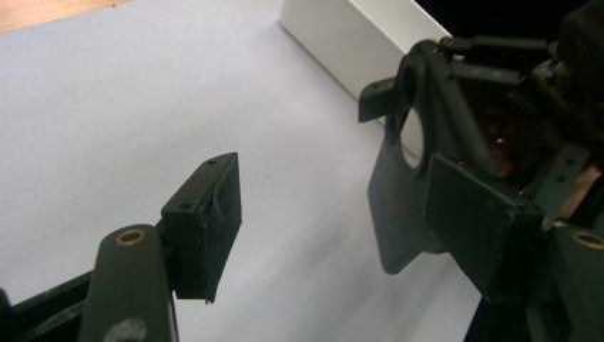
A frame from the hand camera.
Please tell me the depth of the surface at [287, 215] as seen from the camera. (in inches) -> Approximately 12 inches.
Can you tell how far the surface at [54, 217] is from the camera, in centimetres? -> Approximately 23 centimetres.
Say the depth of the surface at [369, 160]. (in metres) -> Approximately 0.36 metres.
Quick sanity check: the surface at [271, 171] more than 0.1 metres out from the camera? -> Yes.
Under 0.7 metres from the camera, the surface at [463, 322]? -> Yes.
